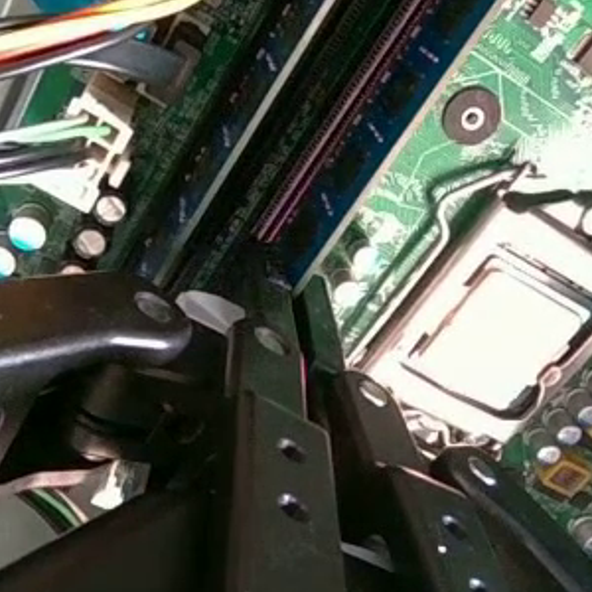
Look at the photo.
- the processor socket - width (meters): 0.056
